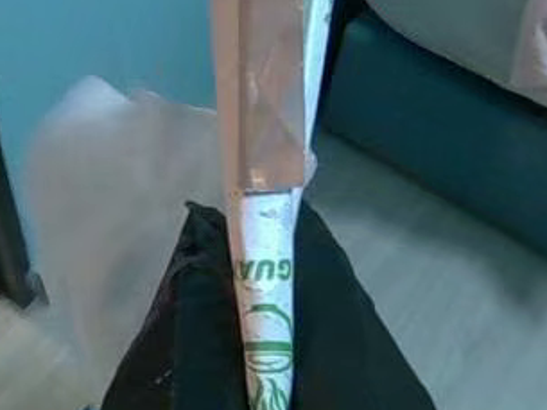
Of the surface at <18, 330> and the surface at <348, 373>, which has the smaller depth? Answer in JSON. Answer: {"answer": "surface at <348, 373>"}
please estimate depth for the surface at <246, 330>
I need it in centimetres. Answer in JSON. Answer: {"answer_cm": 6.9}
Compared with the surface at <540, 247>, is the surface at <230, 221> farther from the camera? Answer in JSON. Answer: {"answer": false}
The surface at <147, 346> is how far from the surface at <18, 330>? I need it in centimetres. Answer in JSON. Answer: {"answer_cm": 79.5}
